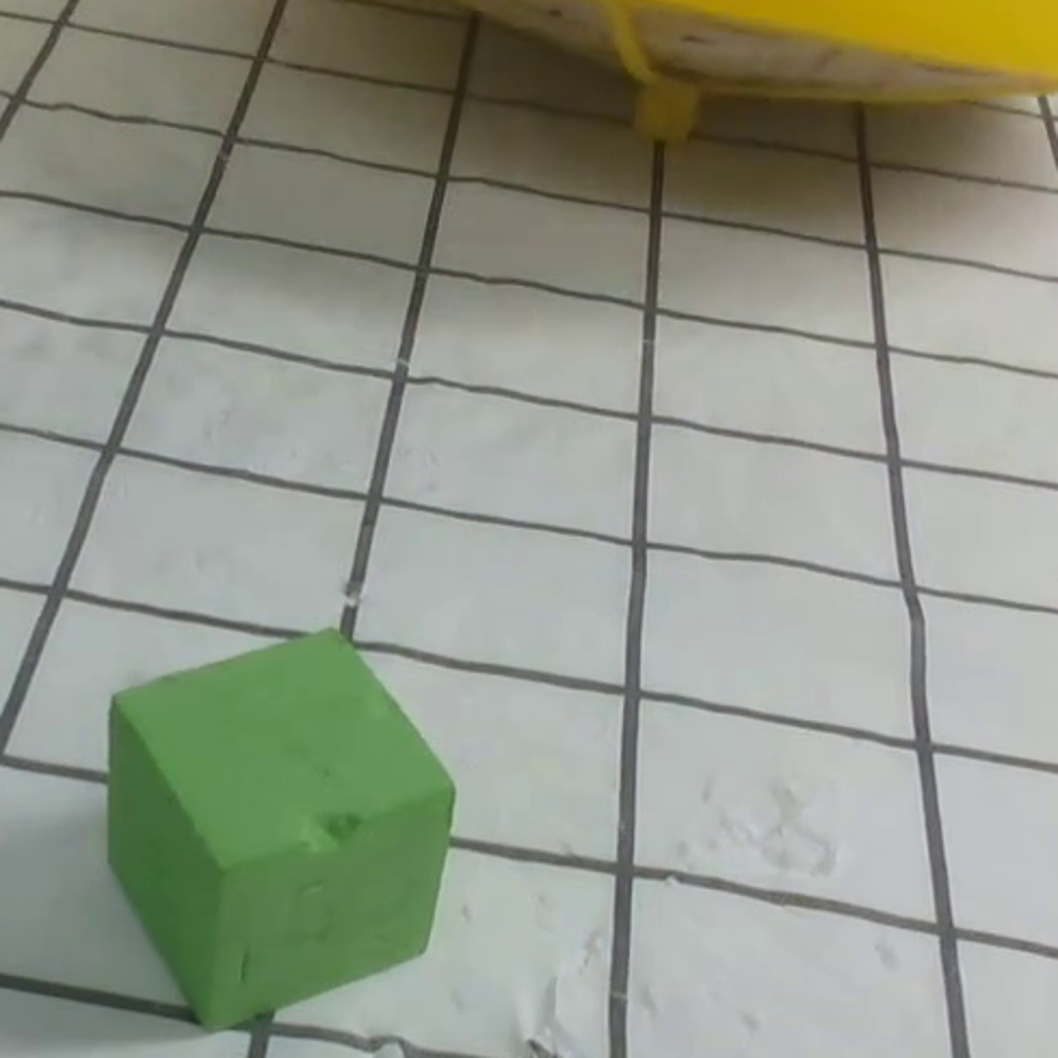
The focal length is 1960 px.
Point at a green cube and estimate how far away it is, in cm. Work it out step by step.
Pixel: (280, 782)
Opposite edges: (222, 663), (340, 982)
Span in pixels = sqrt((340 - 222)**2 + (982 - 663)**2) = 340 px
True span ~ 4.6 cm
Depth = focal length * true span / span in pixels = 1960 * 4.6 / 340 = 26.5 cm
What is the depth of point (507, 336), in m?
0.389
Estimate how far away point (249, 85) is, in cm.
45.2
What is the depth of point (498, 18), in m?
0.445
